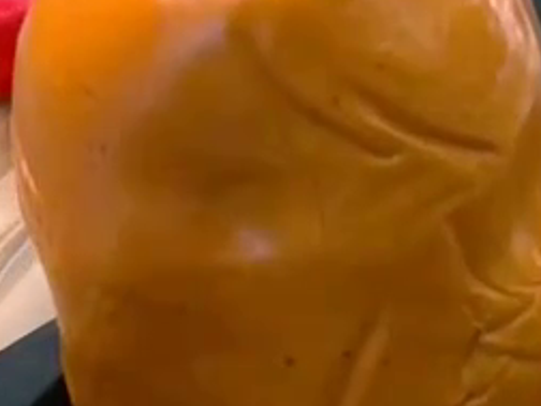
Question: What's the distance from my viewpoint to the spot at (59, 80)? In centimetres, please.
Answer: Roughly 6.6 centimetres.

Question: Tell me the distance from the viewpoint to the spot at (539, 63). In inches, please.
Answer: Roughly 2.6 inches.

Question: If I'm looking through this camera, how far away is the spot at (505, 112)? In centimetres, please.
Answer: Roughly 6.2 centimetres.

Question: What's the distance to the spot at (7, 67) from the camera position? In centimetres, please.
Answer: Roughly 39.8 centimetres.

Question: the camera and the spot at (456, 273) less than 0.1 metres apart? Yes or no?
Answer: Yes.

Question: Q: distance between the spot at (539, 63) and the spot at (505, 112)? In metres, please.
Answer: Roughly 0.009 metres.

